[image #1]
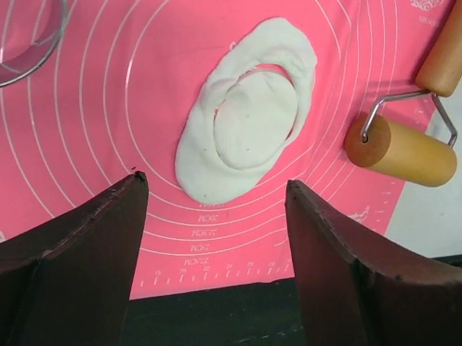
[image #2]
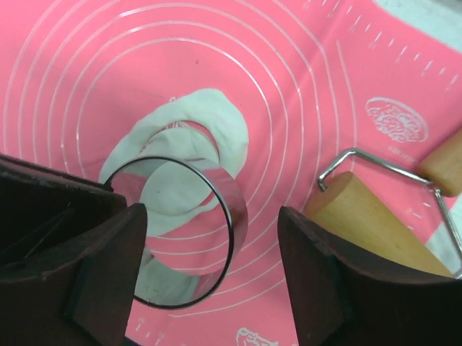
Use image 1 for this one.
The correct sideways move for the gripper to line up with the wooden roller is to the right.
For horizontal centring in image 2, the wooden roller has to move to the left.
